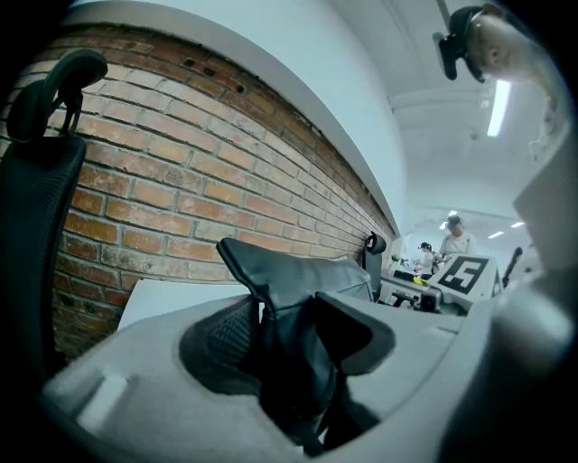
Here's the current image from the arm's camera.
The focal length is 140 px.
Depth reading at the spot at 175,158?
Roughly 26.1 cm
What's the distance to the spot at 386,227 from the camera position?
Roughly 166.3 cm
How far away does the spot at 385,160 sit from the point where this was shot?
Roughly 79.9 cm
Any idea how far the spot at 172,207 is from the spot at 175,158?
Roughly 12.4 cm
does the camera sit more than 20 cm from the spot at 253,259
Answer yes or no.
No
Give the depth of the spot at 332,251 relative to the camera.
Roughly 77.7 cm
